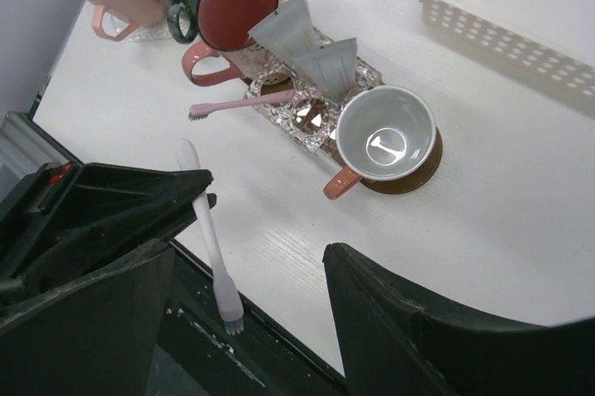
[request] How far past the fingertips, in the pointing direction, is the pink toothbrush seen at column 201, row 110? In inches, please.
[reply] The pink toothbrush seen at column 201, row 110 is 7.5 inches ahead.
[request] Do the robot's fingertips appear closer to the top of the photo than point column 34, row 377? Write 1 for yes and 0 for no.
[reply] 1.
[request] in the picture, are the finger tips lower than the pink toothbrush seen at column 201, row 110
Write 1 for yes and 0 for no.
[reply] 1.
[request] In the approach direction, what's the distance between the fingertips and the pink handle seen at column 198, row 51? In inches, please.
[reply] 10.4 inches.
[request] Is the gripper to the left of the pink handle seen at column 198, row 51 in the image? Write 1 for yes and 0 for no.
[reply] 0
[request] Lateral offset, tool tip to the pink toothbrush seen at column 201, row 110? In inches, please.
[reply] Should be 1.8 inches to the left.
